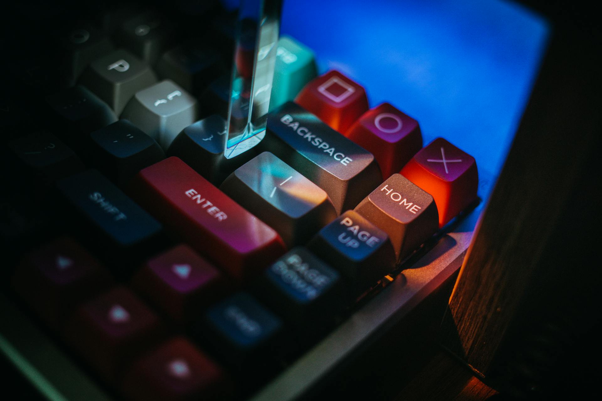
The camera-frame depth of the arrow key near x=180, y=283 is 18 cm.
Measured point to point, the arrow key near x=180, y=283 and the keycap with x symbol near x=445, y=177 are 7 cm apart.
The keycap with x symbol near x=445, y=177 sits 21 cm from the camera.
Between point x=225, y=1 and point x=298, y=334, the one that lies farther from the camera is point x=225, y=1.
